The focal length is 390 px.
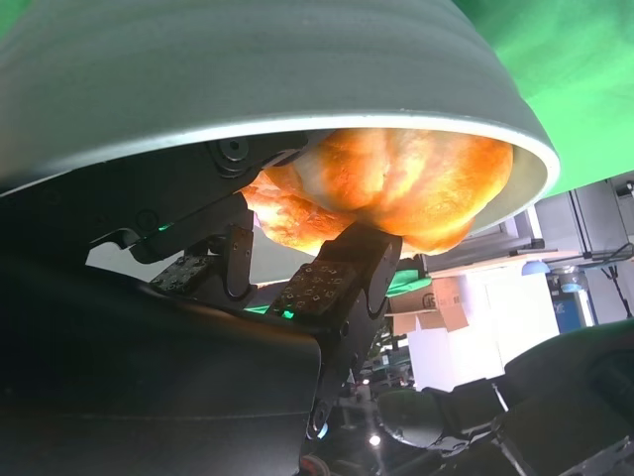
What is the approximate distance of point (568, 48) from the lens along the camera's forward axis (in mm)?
208

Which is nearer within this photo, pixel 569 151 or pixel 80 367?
pixel 80 367

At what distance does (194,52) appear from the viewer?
6.3cm

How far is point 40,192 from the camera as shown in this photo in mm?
62

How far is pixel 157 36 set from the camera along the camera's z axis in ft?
0.211

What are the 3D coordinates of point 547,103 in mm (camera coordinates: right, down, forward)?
(163, -97, 277)

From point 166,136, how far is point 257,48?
2.2 centimetres

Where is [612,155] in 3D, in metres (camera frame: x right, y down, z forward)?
(0.336, -0.095, 0.440)

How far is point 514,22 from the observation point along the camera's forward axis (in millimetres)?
181

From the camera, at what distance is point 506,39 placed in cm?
19.2

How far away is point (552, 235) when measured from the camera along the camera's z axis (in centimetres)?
243.6

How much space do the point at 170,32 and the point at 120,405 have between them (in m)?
0.060

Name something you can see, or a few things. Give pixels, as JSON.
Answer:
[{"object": "bread", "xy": [396, 188]}]

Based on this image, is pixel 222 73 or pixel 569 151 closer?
pixel 222 73

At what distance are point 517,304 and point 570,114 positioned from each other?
2390mm

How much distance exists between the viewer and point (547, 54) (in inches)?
8.35
